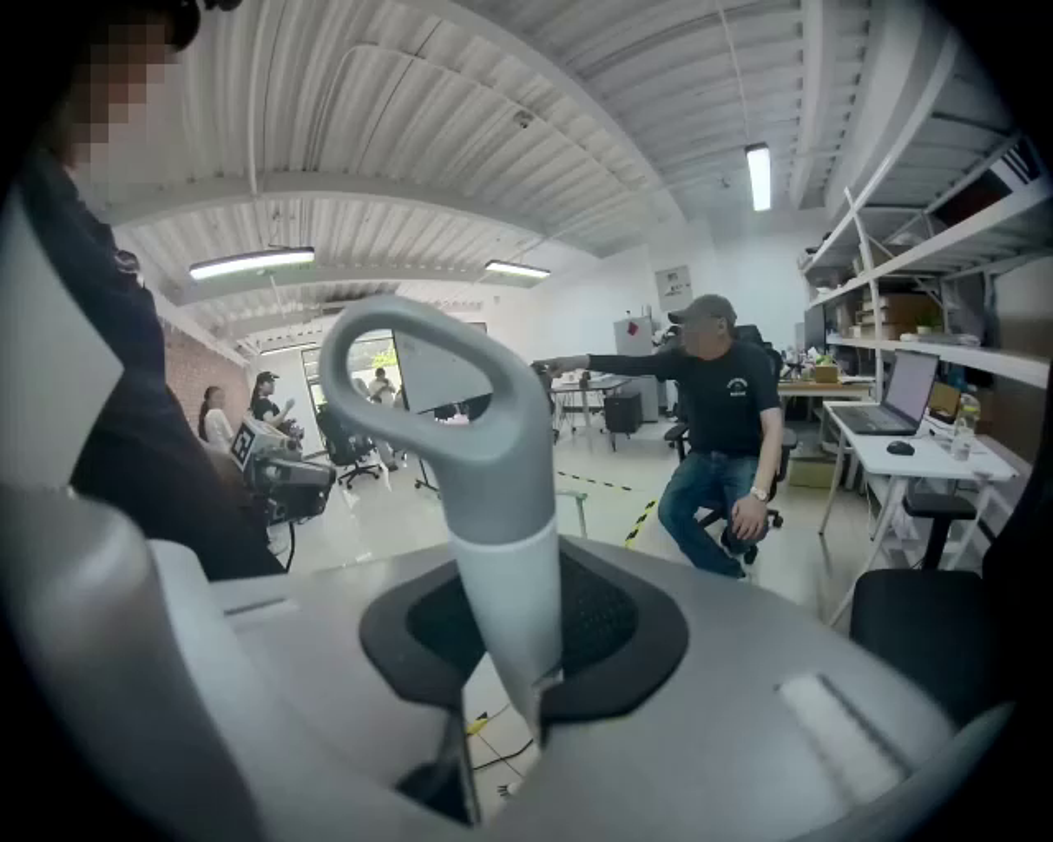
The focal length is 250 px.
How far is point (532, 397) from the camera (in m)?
0.066
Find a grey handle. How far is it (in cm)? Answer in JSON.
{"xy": [491, 466], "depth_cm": 6.1}
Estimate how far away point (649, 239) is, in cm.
306.1
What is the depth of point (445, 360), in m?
2.598
